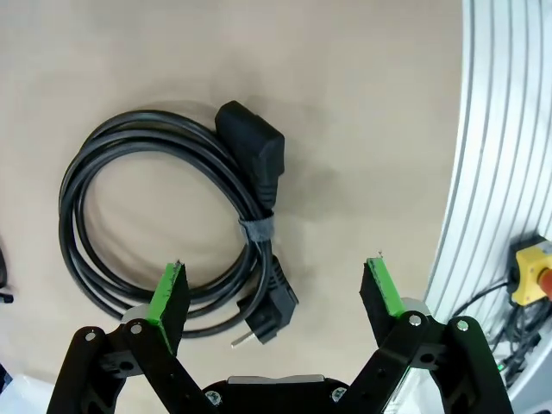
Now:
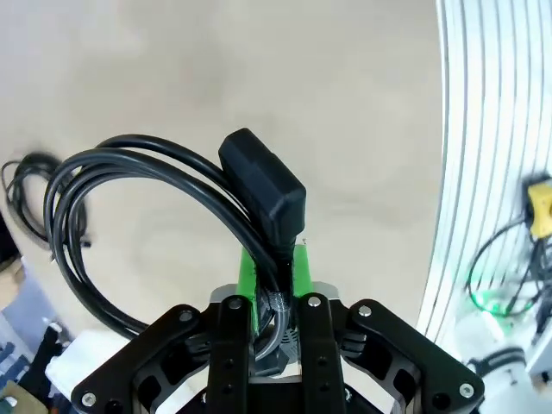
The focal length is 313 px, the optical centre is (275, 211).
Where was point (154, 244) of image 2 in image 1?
[76, 311]
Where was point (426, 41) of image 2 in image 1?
[441, 93]
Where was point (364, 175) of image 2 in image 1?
[332, 265]
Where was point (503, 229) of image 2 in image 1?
[482, 293]
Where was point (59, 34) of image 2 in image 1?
out of view
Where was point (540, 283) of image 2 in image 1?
[515, 344]
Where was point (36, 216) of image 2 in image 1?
out of view
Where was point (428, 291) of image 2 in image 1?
hidden
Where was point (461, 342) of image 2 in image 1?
[424, 401]
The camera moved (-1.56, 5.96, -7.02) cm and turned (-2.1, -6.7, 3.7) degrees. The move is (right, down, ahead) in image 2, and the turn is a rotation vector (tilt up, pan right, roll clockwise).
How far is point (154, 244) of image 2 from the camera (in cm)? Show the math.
Same point in image 1: (76, 311)
Lens distortion: too large to triangulate
Depth by eye ≈ 34.3 cm
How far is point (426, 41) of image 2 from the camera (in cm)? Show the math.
Same point in image 1: (441, 93)
Lens distortion: too large to triangulate
Depth by eye ≈ 21.3 cm
